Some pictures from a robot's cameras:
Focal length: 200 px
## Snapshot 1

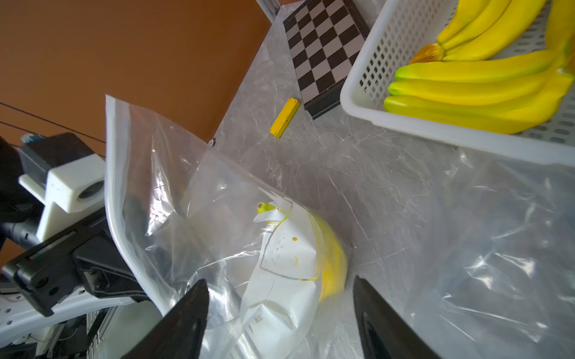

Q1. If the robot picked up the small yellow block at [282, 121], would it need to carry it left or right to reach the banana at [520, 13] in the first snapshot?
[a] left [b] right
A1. b

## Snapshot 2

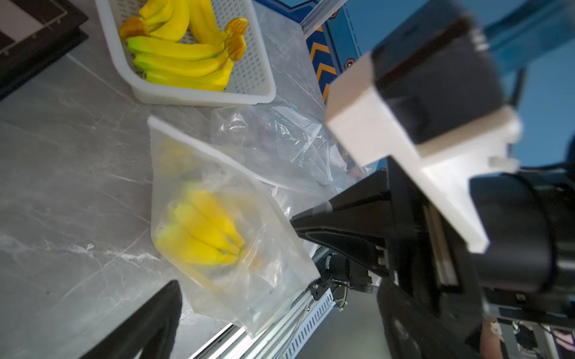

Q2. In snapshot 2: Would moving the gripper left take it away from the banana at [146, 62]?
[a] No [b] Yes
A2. a

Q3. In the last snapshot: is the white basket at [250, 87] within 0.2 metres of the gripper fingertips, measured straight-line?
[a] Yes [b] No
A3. b

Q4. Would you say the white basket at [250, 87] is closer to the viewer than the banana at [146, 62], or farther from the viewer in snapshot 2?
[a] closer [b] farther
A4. b

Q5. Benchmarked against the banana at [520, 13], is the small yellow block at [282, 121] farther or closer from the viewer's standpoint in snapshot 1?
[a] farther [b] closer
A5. a

